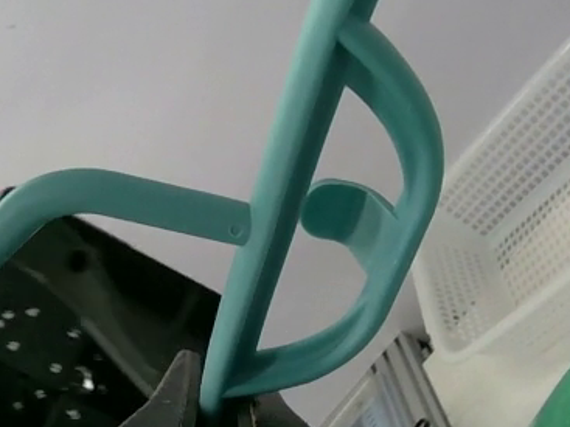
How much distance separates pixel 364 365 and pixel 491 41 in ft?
1.600

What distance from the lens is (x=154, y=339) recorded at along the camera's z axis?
0.185m

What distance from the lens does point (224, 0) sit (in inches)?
26.54

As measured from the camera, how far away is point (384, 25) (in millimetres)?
714

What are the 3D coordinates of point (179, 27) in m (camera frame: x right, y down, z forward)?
(-0.116, -0.202, 0.679)

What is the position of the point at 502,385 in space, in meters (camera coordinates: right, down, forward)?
(0.245, 0.195, 0.691)

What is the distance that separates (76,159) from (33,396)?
54.8cm

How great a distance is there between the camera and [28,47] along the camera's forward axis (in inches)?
26.18

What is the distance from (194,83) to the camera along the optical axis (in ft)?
2.322

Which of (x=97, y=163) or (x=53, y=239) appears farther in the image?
(x=97, y=163)

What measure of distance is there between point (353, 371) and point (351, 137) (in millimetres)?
377

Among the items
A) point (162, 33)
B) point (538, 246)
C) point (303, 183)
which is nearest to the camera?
point (303, 183)

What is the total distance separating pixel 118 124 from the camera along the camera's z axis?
71.8cm

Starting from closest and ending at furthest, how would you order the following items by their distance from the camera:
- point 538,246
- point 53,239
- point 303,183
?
1. point 303,183
2. point 53,239
3. point 538,246

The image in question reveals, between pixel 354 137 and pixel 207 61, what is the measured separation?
0.664 feet

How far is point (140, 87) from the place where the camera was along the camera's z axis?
702 millimetres

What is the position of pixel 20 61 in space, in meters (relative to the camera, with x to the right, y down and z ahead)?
(-0.293, -0.169, 0.670)

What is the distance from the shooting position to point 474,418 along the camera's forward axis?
705 mm

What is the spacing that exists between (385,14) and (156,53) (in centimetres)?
25.8

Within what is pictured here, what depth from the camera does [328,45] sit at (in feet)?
0.289

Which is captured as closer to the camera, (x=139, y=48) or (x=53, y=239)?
(x=53, y=239)

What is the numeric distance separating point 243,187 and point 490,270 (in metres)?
0.330
